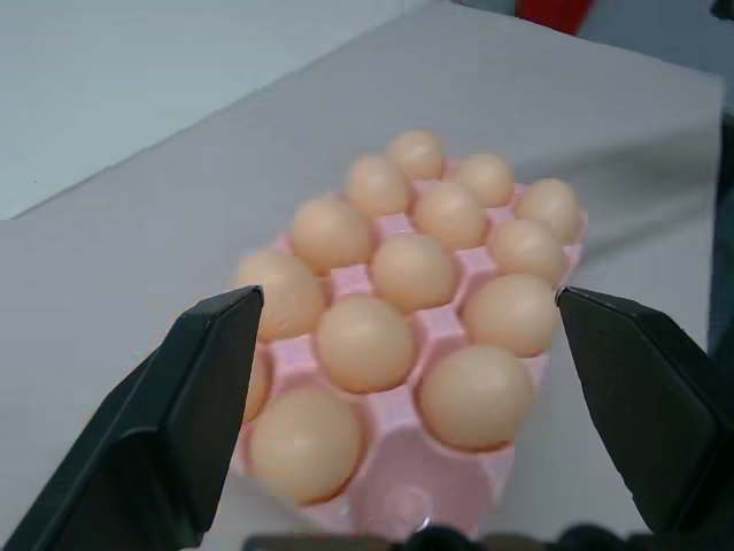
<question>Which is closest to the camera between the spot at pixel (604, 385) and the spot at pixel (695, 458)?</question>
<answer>Looking at the spot at pixel (604, 385) and the spot at pixel (695, 458), the camera sits closer to the spot at pixel (695, 458).</answer>
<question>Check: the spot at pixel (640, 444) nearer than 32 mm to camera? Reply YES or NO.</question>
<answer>NO.</answer>
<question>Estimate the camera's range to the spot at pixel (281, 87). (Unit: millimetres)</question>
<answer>The estimated depth of the spot at pixel (281, 87) from the camera is 398 mm.</answer>
